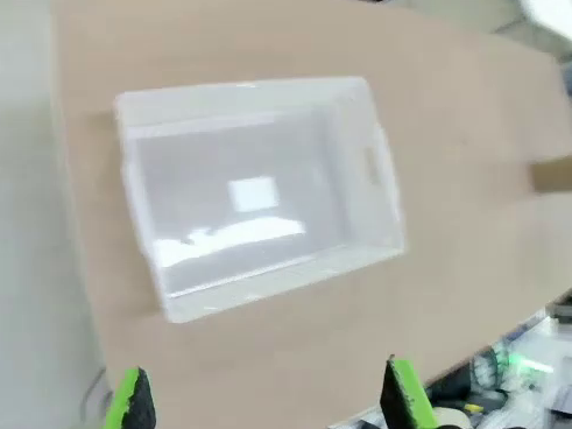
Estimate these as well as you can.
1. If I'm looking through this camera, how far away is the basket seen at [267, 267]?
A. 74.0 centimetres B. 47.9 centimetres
B.
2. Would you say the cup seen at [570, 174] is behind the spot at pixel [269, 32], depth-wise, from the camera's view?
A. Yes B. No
A.
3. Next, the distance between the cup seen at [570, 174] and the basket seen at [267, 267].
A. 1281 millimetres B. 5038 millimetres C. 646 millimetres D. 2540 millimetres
C.
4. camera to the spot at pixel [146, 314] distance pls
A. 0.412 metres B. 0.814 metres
A.
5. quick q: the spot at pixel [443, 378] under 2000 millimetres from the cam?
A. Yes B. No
A.
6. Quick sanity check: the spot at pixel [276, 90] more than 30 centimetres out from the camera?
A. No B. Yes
B.
